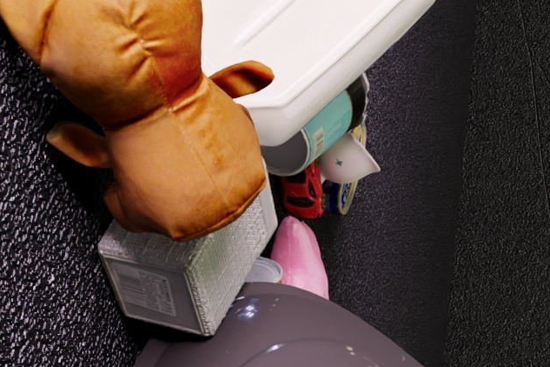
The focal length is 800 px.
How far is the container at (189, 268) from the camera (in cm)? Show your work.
Endpoints: (102, 265), (276, 219)
True span: about 13.3 cm
Span in pixels = sqrt((276 - 102)^2 + (265 - 219)^2) = 180 px
Distance = focal length * true span / span in pixels = 800 * 13.3 / 180 = 59.1 cm
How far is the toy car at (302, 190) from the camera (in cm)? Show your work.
Endpoints: (312, 162), (311, 219)
True span: about 6.3 cm
Span in pixels = sqrt((312 - 311)^2 + (219 - 162)^2) = 57 px
Distance = focal length * true span / span in pixels = 800 * 6.3 / 57 = 88.4 cm
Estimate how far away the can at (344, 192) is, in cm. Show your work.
Endpoints: (361, 124), (337, 215)
True span: about 12.3 cm
Span in pixels = sqrt((361 - 337)^2 + (215 - 124)^2) = 94 px
Distance = focal length * true span / span in pixels = 800 * 12.3 / 94 = 104.7 cm
